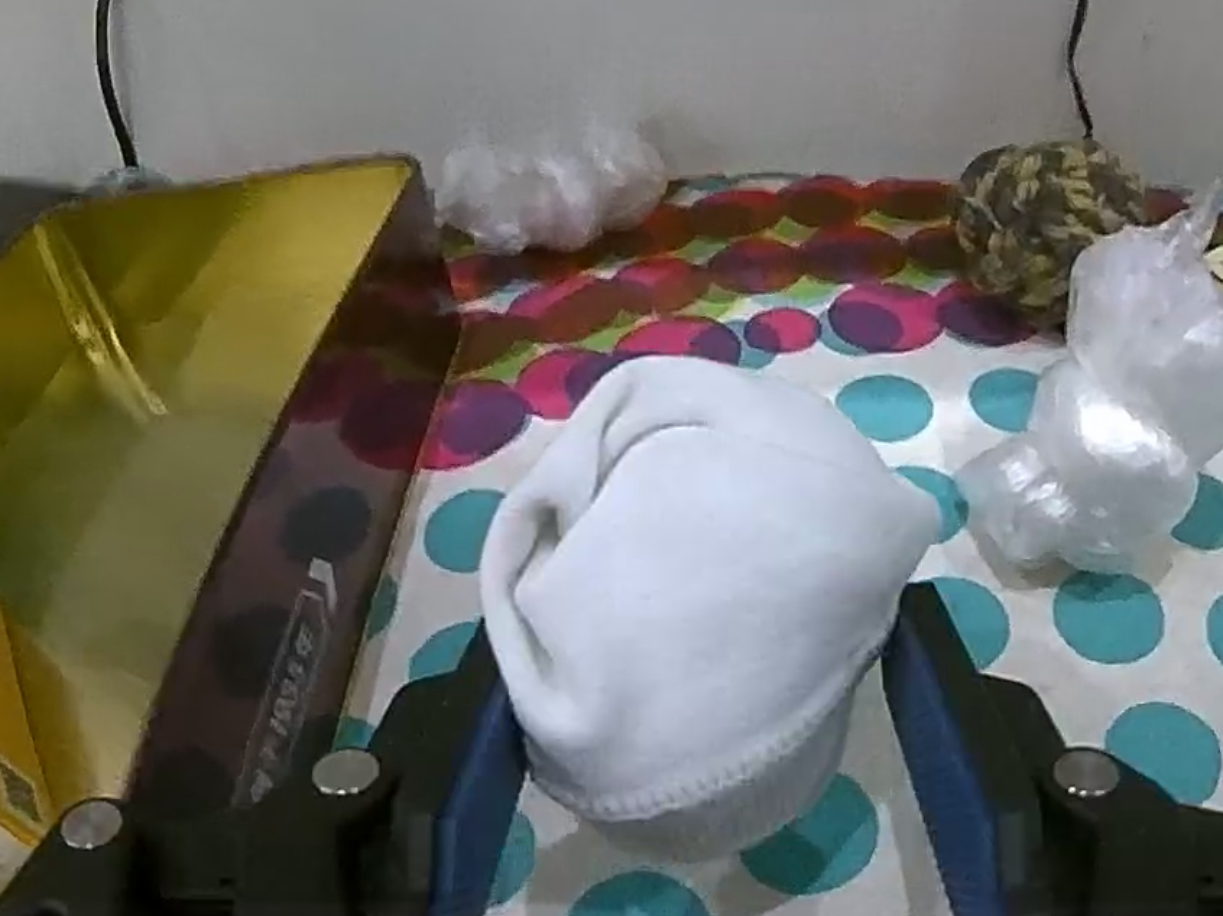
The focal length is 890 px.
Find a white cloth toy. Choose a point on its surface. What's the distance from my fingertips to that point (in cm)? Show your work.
Where the fingertips would meet: pixel (712, 594), depth ≈ 13.1 cm
White cloth toy: pixel (693, 575), depth ≈ 9.9 cm
Ahead = object depth - fingertip depth = 9.9 - 13.1 = -3.2 cm
Right of the fingertips ≈ -0.2 cm
Down from the fingertips ≈ -1.1 cm
Total distance = √(ahead² + right² + down²) = √((-3.2)² + (-0.2)² + (-1.1)²) = 3.4 cm
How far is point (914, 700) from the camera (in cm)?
10.5
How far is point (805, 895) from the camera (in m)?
0.13
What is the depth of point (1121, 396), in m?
0.16
